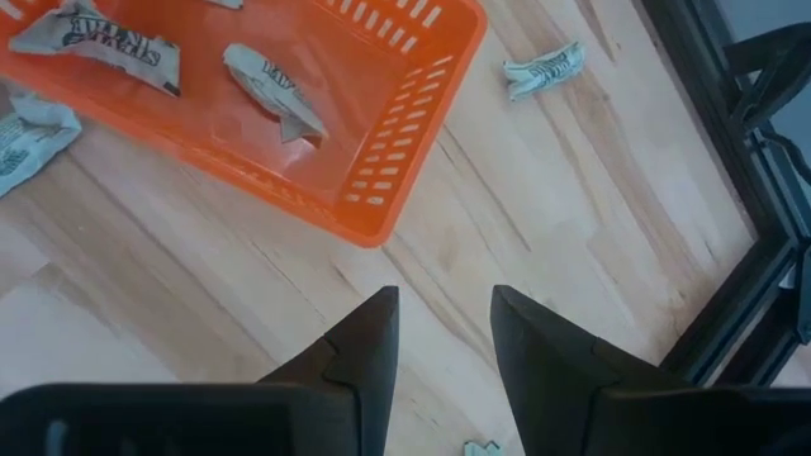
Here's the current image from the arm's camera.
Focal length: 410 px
[request] Tell me which way the packet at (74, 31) should move sideways to be centred in the frame.
[reply] Right
[request] For the gripper to distance itself from the orange bin at (373, 55), does it need to move left or right?
[reply] Right
[request] Should the gripper be moved down or up in the picture so that it moves away from the packet?
[reply] Down
[request] To move away from the orange bin at (373, 55), should the gripper go up or down in the image?
[reply] Down
